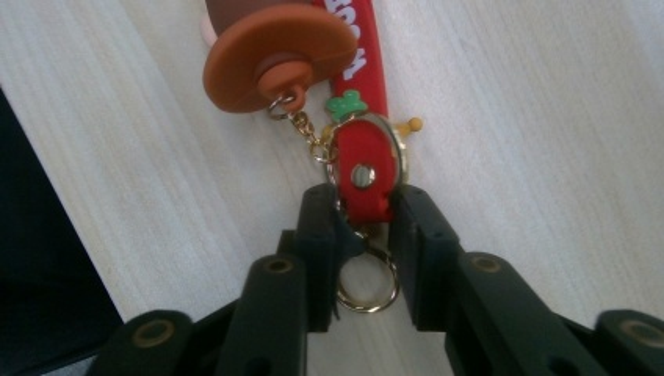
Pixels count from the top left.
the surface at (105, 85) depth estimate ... 114 mm
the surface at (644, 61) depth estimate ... 106 mm
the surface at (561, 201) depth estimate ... 110 mm
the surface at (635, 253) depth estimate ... 110 mm
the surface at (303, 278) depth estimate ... 64 mm
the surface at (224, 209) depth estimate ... 115 mm
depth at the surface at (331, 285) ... 73 mm
